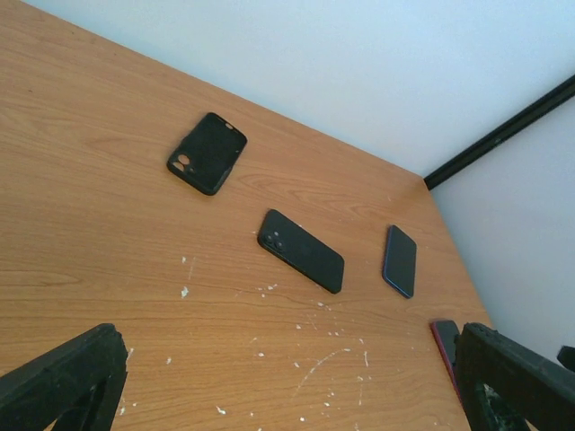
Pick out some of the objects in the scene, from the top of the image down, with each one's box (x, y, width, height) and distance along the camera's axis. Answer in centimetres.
1. black phone case: [167, 112, 80, 84]; 48.1 cm
2. black smartphone: [257, 209, 87, 85]; 49.1 cm
3. black smartphone: [382, 225, 35, 74]; 62.9 cm
4. black smartphone: [429, 320, 32, 79]; 61.0 cm

